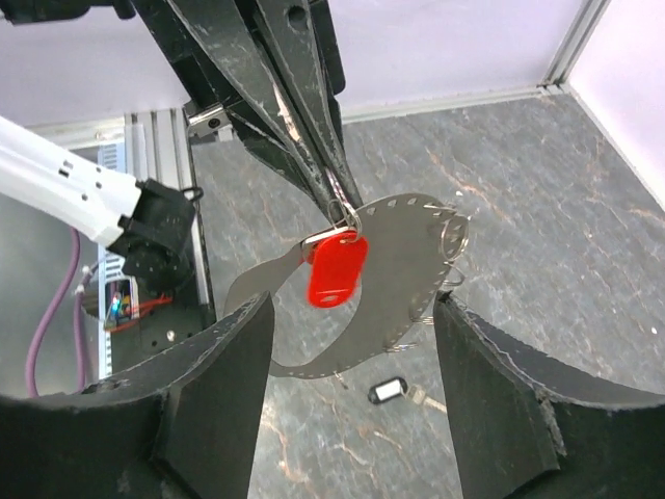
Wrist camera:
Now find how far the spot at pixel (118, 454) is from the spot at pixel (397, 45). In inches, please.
31.2
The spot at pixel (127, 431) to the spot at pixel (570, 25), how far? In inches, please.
38.1
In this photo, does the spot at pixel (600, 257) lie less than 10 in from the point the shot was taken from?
No
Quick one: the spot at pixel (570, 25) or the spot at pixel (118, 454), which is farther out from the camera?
spot at pixel (570, 25)
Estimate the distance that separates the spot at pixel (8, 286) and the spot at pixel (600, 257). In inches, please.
31.0
